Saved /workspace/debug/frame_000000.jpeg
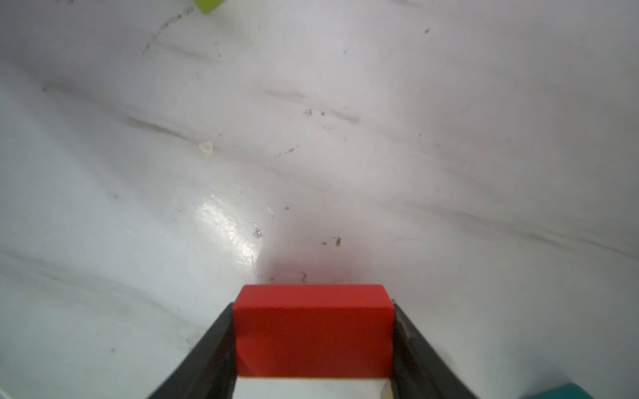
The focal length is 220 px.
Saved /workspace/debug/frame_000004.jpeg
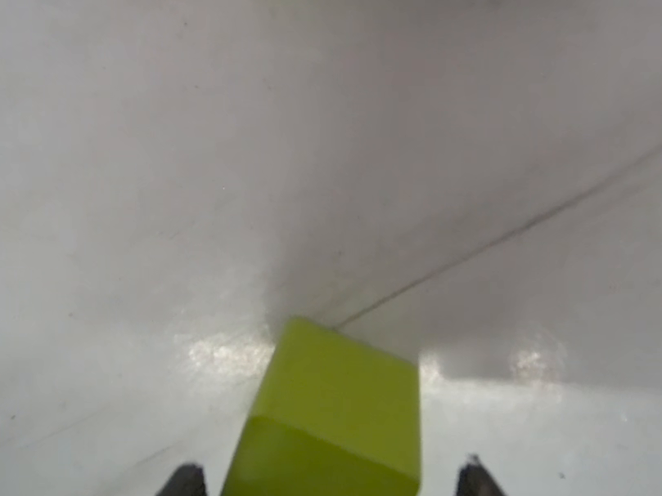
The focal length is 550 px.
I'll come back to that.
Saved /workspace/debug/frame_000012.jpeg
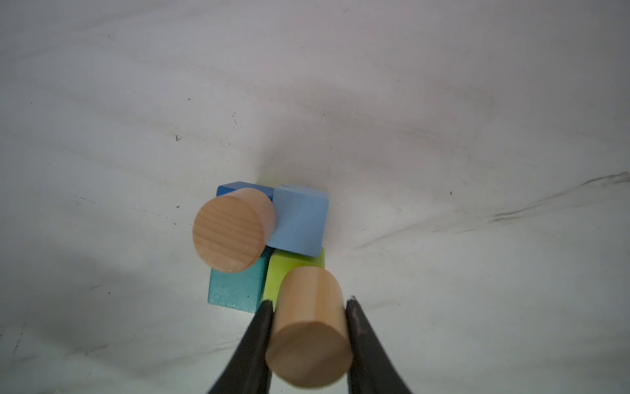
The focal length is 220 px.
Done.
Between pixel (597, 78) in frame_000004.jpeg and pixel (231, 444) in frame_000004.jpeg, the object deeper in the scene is pixel (231, 444) in frame_000004.jpeg.
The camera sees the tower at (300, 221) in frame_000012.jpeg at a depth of 115 mm.
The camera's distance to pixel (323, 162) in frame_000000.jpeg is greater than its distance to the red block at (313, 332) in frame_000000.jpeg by 24 mm.
